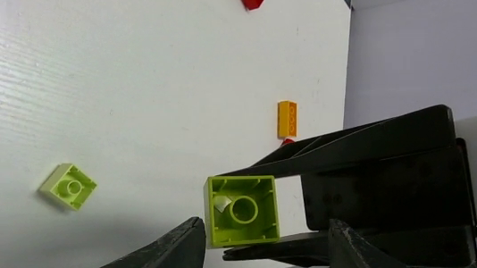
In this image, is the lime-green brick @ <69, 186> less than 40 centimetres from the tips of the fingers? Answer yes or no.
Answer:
Yes.
